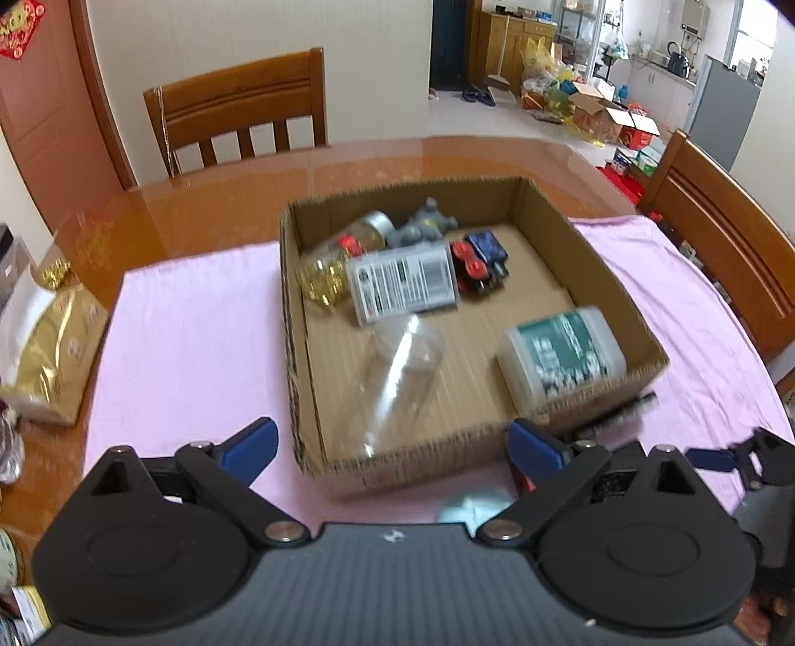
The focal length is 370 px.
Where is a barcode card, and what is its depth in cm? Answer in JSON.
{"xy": [403, 283], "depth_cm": 29.3}
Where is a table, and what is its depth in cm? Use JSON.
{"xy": [199, 209], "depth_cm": 43.3}
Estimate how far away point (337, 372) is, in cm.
27.5
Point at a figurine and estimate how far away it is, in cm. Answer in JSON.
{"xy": [423, 226], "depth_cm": 31.0}
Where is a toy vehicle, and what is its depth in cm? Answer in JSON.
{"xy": [480, 264], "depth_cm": 30.7}
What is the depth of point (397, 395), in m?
0.22
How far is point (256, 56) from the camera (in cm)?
136.4
